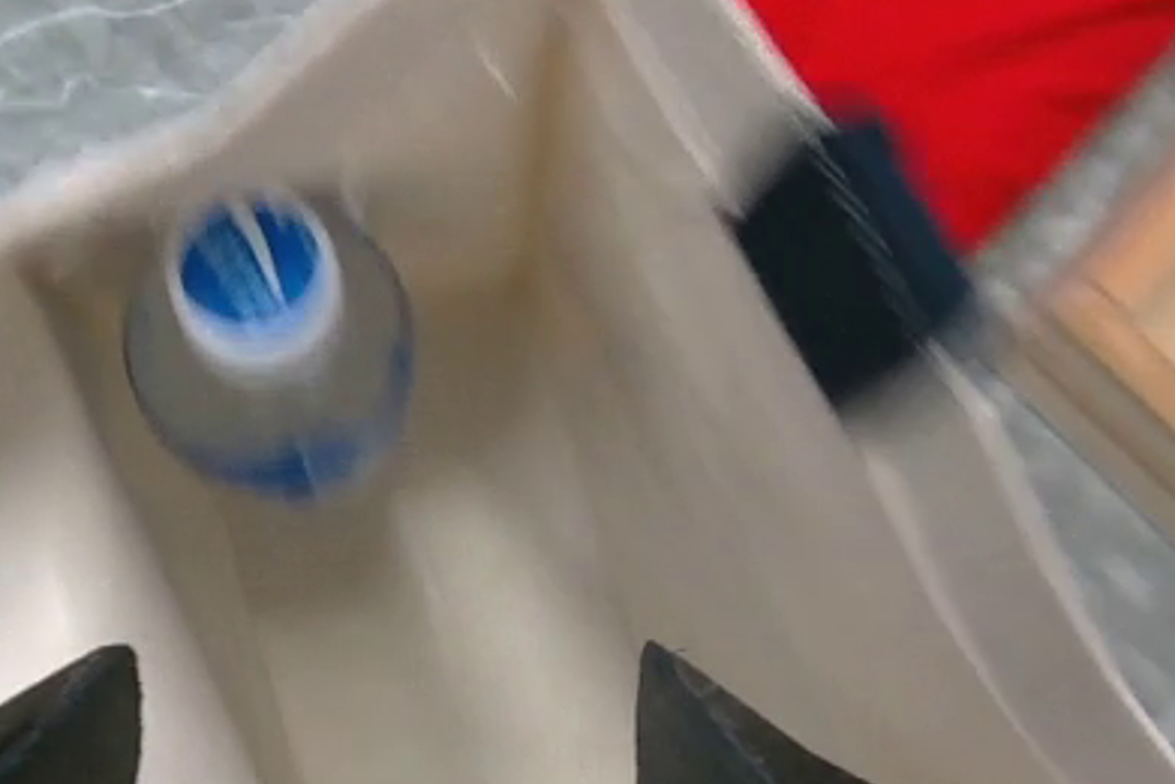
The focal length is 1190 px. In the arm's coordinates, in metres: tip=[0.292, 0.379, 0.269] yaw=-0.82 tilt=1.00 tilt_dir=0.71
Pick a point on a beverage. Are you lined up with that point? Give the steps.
Beverage: pixel (265, 343)
Where the gripper would land if lowered straight down: (372, 677)
Gap right in the image ≈ -0.020 m
Gap up in the image ≈ 0.057 m
Image right, in the arm's axes = (cos(yaw), sin(yaw)) = (cos(-0.82), sin(-0.82)) = (0.682, -0.731)
Image up, in the arm's axes = (-sin(yaw), cos(yaw)) = (0.731, 0.682)
Move = gap right * image right + gap up * image up = -0.020 * (0.682, -0.731) + 0.057 * (0.731, 0.682) = (0.028, 0.053) m
Target = tip + move = (0.292, 0.379) + (0.028, 0.053) = (0.320, 0.432) m
Length of the move = sqrt(0.028^2 + 0.053^2) = 0.060 m
Lined up (within 0.02 m)? 0.060 >= 0.02, so no
